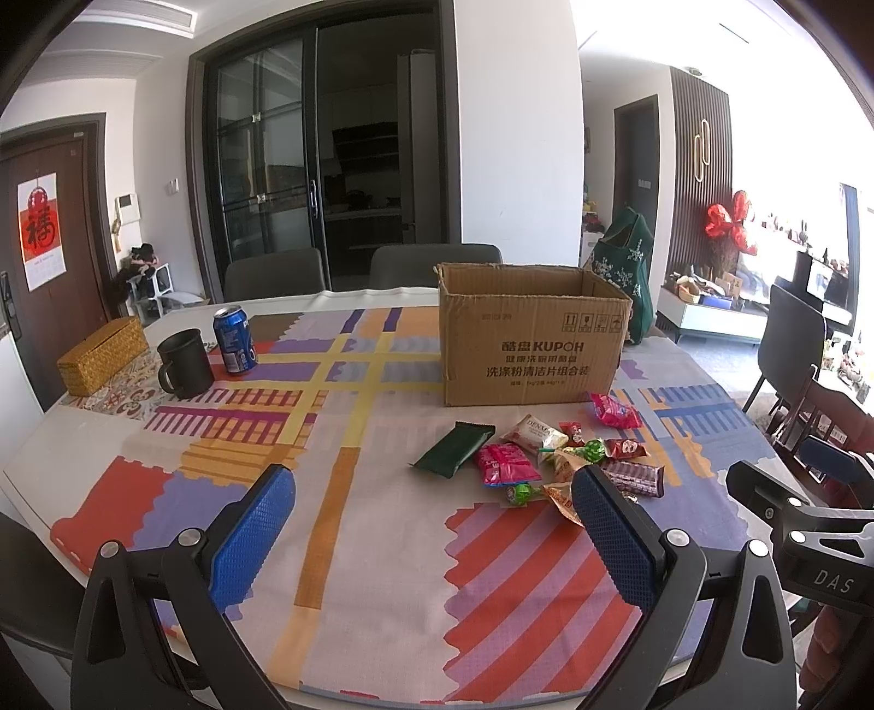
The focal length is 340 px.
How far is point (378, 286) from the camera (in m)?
0.896
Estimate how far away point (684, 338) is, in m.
2.175
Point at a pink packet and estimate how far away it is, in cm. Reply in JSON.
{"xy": [505, 464], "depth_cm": 30.3}
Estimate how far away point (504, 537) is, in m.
0.264
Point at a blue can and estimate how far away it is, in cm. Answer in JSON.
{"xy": [229, 321], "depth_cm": 47.0}
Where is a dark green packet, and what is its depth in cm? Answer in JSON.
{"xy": [462, 442], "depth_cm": 35.2}
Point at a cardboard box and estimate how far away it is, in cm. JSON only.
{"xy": [523, 333], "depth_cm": 36.7}
